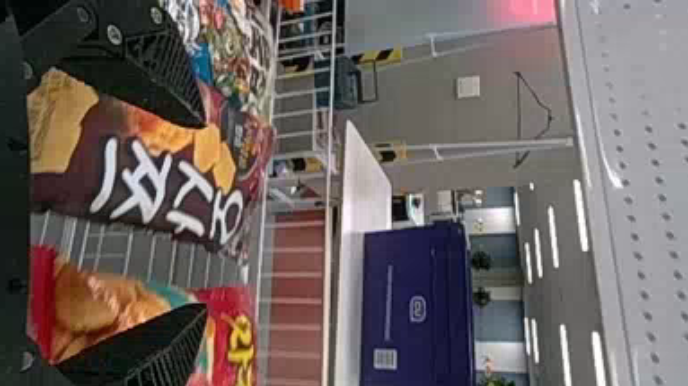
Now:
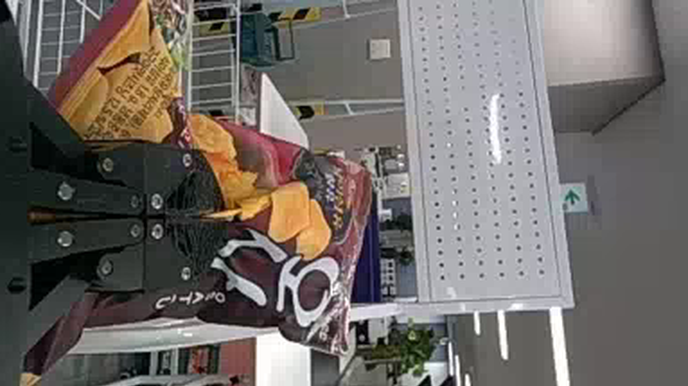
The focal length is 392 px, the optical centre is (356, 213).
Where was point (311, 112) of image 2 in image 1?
[393, 155]
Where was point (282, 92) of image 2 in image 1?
[365, 136]
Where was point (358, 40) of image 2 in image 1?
[444, 79]
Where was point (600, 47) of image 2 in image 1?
out of view
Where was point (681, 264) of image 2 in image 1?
out of view
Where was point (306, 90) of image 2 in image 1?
[386, 132]
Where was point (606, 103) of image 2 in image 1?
out of view
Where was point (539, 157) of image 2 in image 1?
out of view
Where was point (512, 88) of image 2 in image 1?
out of view
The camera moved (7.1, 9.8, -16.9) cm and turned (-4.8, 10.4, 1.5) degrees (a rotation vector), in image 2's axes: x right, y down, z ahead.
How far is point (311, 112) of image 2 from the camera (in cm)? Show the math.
Same point in image 1: (393, 155)
Lens distortion: small
Corrected for the turn = (393, 155) rotated by (4.8, -10.4, -1.5) degrees = (320, 121)
Parallax in x = 320 - 311 = 9 px, too small to triangulate
Depth ≈ 235.7 cm
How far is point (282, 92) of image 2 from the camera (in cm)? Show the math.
Same point in image 1: (365, 136)
Lens distortion: small
Corrected for the turn = (365, 136) rotated by (4.8, -10.4, -1.5) degrees = (290, 101)
Parallax in y = 101 - 92 = 9 px, too small to triangulate
Depth ≈ 248.1 cm
